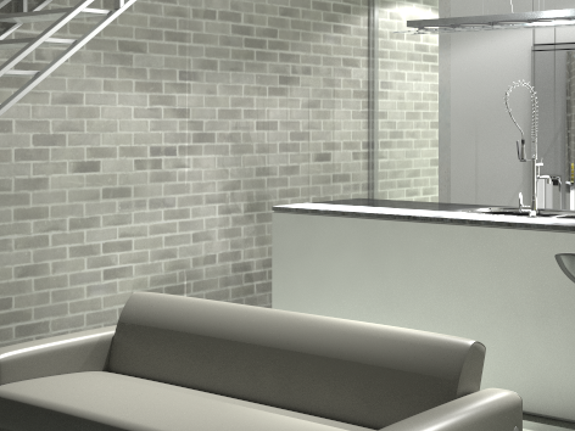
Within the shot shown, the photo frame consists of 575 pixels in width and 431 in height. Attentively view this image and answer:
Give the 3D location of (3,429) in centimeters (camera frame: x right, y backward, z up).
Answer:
(-117, -453, -87)

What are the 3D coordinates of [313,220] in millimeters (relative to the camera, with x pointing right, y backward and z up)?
(154, -6369, -30)

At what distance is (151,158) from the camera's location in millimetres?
7277

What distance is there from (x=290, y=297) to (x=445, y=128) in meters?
2.15

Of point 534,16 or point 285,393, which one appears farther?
point 534,16

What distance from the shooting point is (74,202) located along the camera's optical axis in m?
6.80

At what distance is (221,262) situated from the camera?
787 cm

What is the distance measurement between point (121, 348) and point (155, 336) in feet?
0.71

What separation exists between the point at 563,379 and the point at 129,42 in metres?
3.51

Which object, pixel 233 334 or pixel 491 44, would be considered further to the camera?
pixel 491 44

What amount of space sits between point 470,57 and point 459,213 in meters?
2.11

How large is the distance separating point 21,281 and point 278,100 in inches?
103

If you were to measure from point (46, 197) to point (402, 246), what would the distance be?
2221 millimetres

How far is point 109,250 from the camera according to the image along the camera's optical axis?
704 centimetres

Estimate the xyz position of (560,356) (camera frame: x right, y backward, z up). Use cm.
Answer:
(136, -542, -70)

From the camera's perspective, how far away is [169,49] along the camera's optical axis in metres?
7.35

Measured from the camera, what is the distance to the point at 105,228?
7.01 metres

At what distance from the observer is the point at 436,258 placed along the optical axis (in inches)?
230

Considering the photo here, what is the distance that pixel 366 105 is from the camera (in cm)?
914

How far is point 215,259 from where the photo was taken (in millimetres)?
7812

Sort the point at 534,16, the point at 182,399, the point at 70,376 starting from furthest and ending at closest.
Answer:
the point at 534,16
the point at 70,376
the point at 182,399

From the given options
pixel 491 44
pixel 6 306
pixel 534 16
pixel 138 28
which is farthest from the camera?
pixel 491 44

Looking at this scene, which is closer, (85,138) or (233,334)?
(233,334)
